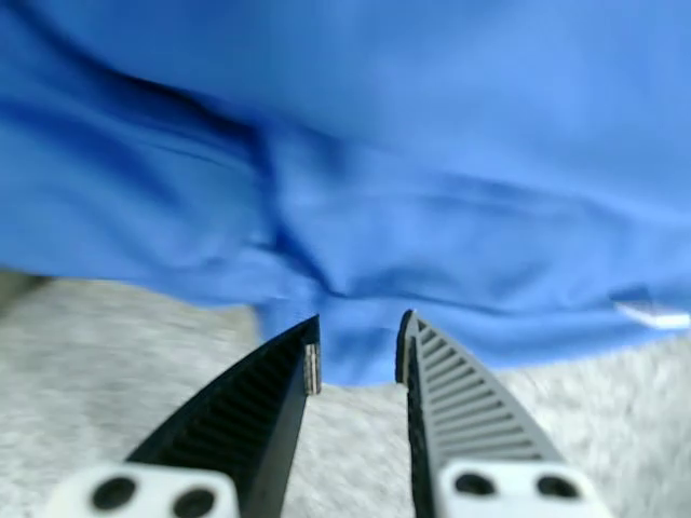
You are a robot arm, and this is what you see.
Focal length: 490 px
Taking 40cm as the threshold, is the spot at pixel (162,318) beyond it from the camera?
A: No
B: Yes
A
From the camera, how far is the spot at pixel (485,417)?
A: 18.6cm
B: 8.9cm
B
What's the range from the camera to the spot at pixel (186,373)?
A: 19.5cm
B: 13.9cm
A
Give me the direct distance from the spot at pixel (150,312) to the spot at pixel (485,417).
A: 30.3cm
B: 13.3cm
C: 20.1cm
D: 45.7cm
B
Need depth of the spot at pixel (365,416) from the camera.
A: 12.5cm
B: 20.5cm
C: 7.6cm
B
